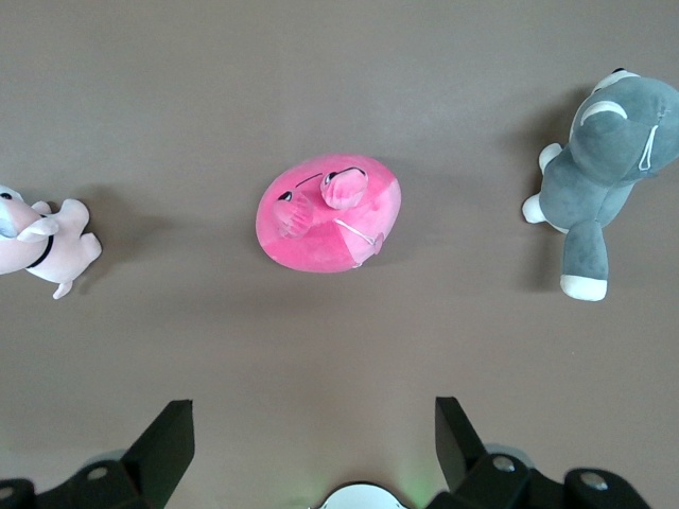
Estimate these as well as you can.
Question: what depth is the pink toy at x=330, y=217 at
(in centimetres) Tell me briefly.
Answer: 45.5 cm, roughly.

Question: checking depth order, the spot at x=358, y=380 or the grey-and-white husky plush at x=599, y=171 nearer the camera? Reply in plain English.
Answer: The grey-and-white husky plush at x=599, y=171, by the look of it.

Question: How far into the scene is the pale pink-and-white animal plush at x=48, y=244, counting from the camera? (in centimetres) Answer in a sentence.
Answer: The pale pink-and-white animal plush at x=48, y=244 sits about 54.4 cm away.

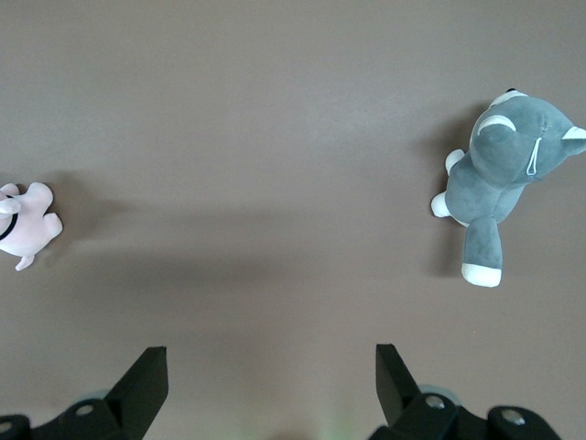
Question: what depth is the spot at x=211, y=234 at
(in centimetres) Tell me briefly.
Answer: 61.5 cm, roughly.

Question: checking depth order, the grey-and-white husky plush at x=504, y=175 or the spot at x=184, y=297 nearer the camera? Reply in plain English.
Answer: The grey-and-white husky plush at x=504, y=175, by the look of it.

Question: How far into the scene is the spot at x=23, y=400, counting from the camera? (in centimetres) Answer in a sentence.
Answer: The spot at x=23, y=400 sits about 68.8 cm away.

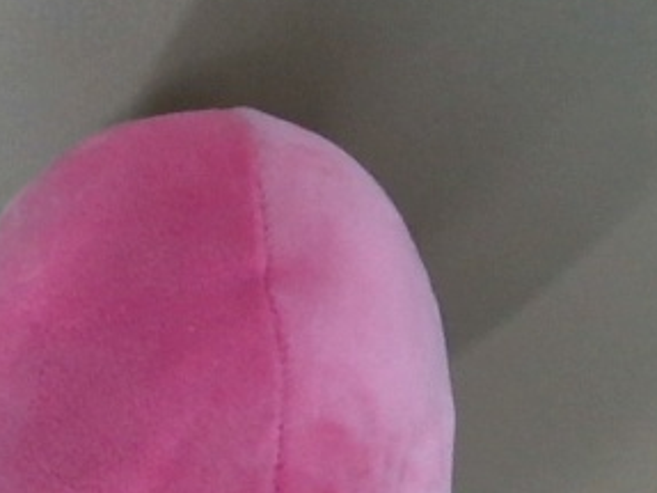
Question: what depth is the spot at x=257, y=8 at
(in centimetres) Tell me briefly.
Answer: 29.7 cm, roughly.

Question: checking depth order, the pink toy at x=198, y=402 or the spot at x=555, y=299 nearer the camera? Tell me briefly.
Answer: The pink toy at x=198, y=402, by the look of it.

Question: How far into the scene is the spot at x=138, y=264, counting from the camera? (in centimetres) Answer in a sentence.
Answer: The spot at x=138, y=264 sits about 17.0 cm away.

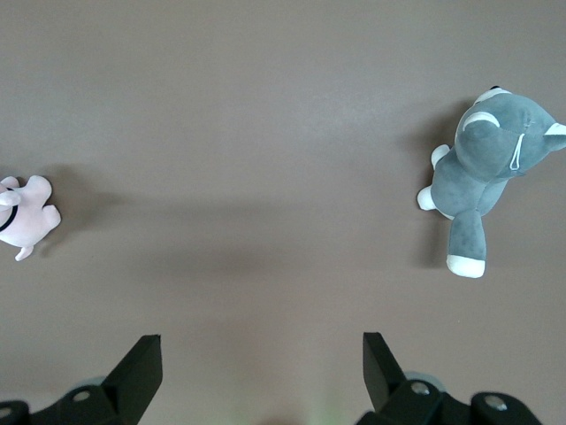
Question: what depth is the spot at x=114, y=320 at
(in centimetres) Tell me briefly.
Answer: 65.4 cm, roughly.

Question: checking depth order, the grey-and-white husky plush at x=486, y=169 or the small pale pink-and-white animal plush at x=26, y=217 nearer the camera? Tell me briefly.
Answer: The grey-and-white husky plush, by the look of it.

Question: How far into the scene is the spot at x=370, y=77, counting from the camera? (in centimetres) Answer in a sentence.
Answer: The spot at x=370, y=77 sits about 56.0 cm away.

